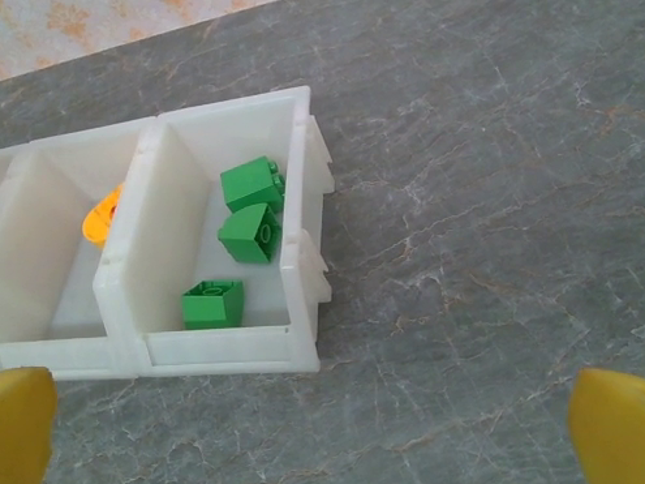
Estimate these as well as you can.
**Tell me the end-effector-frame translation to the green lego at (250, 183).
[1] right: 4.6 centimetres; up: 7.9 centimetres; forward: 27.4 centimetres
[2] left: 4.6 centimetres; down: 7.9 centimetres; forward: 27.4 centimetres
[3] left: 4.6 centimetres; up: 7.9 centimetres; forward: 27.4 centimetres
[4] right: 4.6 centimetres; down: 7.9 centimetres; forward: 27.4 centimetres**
[2] left: 4.6 centimetres; down: 7.9 centimetres; forward: 27.4 centimetres

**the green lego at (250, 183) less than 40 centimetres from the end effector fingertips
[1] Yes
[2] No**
[1] Yes

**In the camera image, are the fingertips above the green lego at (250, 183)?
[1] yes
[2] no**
[2] no

